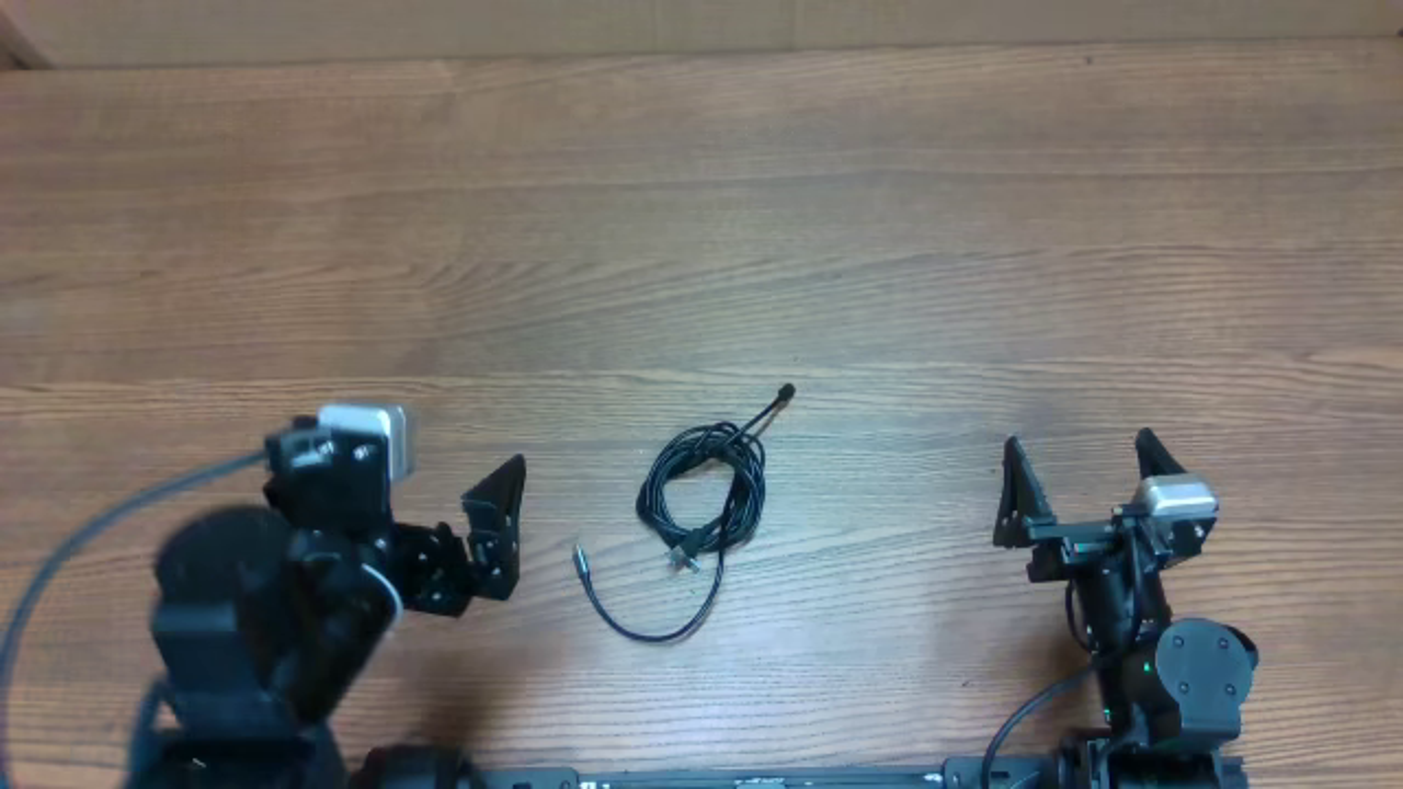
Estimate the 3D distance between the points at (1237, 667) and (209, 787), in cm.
54.6
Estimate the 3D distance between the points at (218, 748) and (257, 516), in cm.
11.0
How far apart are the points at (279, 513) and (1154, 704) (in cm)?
51.2
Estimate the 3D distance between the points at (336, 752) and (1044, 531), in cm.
46.4
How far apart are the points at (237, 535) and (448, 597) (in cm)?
14.0
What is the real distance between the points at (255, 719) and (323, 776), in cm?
4.0
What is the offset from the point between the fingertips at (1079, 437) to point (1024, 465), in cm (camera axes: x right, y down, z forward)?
-5.0, 1.9, -2.8
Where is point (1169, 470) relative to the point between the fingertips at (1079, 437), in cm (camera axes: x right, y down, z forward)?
5.3, 2.2, -3.1
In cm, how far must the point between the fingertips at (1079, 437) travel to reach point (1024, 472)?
6.5
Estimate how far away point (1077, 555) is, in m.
0.677
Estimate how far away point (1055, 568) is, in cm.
69.7
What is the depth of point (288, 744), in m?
0.457
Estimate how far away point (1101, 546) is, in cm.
67.8
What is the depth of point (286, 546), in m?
0.438
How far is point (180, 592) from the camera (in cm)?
41.8
